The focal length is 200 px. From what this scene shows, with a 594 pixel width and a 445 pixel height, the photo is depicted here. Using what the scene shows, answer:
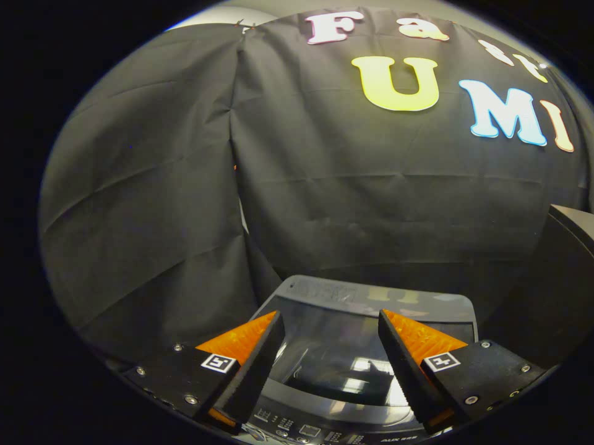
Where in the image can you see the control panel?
(318,429)

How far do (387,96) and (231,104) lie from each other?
0.588 metres

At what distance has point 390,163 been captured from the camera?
614mm

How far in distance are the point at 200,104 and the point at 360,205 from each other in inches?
29.51

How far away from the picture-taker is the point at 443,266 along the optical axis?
0.627 metres

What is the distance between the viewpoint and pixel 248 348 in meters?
0.093

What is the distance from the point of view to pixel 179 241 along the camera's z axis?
59.0 cm

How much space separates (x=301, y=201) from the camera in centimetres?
73.0

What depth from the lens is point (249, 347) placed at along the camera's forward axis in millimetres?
94

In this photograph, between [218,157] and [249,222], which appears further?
[249,222]

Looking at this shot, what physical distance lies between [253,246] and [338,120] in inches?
24.38

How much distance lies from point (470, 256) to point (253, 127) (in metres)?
1.009

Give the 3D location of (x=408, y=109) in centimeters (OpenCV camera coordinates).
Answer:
(36.3, -47.5, 53.1)

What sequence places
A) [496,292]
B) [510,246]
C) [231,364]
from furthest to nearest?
[496,292], [510,246], [231,364]

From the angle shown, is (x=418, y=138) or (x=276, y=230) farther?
(x=276, y=230)

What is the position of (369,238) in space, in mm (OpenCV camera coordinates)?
(264, 69, 710)

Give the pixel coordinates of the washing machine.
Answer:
[367,346]

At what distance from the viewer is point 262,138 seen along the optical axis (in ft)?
2.218

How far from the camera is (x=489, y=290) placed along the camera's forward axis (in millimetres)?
539
